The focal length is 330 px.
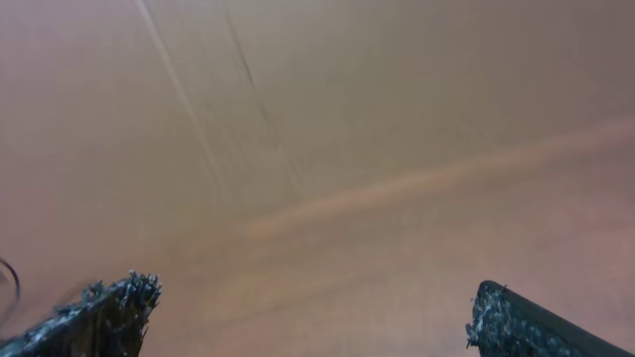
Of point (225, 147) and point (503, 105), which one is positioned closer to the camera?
point (503, 105)

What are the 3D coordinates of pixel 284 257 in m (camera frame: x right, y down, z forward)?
(-0.049, 0.116, 0.488)

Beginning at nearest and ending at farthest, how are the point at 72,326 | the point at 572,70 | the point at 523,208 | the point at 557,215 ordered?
the point at 72,326, the point at 557,215, the point at 523,208, the point at 572,70

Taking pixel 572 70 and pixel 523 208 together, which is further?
pixel 572 70

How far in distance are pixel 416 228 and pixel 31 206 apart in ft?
2.787

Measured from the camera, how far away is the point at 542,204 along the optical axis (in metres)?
0.396

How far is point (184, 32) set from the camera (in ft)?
1.860

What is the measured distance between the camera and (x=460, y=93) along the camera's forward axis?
0.561 metres

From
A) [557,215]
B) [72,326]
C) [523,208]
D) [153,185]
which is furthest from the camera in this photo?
[153,185]

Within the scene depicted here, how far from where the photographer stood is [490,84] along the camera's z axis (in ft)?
1.805

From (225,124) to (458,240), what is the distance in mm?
451

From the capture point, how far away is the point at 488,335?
0.088m

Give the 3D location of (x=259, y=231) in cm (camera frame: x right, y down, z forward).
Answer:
(-10.2, 9.3, 58.9)

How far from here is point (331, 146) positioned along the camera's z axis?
0.622 m

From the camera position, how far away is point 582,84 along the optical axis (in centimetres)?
53.6

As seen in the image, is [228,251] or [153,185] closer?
[228,251]

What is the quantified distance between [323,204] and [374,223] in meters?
0.133

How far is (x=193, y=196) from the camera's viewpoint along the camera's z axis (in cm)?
69.6

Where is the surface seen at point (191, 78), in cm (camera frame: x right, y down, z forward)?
(-23.0, -18.3, 59.9)

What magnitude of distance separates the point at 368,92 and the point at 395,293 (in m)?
0.352

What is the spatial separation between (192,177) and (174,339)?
34.5 cm

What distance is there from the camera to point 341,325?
1.111 feet

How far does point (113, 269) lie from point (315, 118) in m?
0.503
